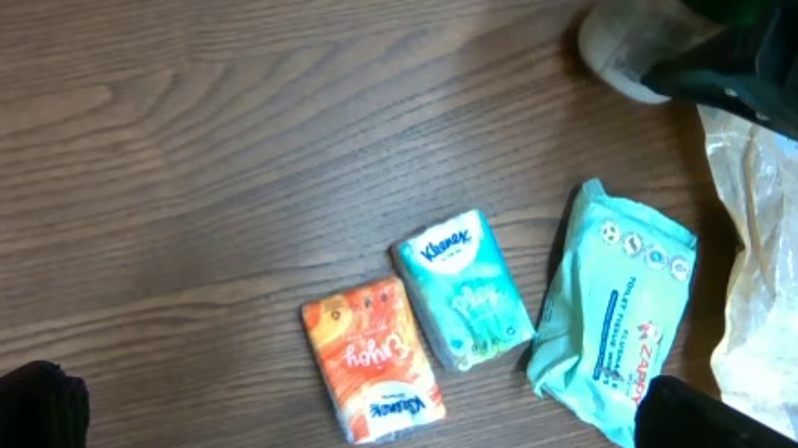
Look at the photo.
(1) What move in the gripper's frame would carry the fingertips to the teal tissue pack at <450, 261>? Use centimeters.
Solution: Right 4.7 cm, down 9.3 cm, forward 18.5 cm.
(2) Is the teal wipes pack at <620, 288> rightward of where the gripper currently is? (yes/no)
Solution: Yes.
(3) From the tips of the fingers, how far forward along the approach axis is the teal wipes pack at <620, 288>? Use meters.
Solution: Around 0.190 m.
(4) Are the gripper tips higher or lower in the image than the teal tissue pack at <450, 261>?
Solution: Lower.
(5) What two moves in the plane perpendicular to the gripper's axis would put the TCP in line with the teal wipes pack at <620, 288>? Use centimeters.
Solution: Right 14.0 cm, down 11.4 cm.
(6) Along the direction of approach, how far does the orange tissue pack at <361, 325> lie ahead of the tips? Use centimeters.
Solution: Around 16.3 cm.
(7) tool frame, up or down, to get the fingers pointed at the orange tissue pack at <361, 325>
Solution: Down.
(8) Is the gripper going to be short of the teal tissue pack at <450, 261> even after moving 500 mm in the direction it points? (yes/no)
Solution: No.
